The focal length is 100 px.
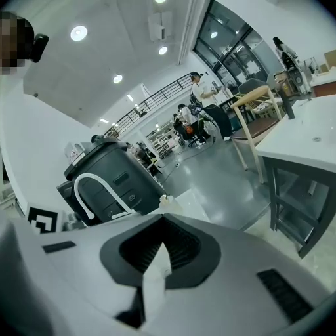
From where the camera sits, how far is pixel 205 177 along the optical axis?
1441mm

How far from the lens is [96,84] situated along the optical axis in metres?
3.300

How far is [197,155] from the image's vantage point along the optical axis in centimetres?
249.1

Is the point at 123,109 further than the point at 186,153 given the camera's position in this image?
Yes

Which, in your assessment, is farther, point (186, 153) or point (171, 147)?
point (171, 147)

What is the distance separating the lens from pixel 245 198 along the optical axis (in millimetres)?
724

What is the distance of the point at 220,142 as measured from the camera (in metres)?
2.184

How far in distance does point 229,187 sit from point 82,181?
1360 millimetres

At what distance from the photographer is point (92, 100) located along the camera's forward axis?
12.913 ft

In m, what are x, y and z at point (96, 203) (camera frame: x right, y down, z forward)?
(-0.564, 0.291, 0.660)

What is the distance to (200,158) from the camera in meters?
2.181

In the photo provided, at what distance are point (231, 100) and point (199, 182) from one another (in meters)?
1.797

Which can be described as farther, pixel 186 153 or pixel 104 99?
pixel 104 99

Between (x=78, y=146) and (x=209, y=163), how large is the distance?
8.575 ft

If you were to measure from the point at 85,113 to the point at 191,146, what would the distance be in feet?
20.576

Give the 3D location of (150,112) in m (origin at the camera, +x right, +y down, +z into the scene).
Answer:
(-0.995, -3.117, 5.049)

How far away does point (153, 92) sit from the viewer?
4.870 metres

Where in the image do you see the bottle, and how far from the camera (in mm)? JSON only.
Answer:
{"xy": [166, 199], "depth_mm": 358}
